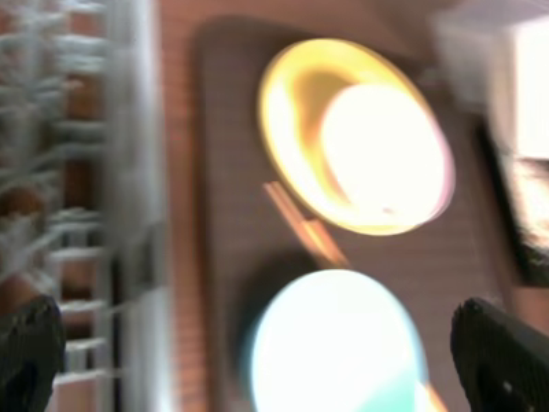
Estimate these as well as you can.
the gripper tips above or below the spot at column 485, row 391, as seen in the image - above
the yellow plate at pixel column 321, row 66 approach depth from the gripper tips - 13.2in
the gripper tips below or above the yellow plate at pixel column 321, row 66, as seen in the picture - below
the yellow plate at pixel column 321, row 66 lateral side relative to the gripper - right
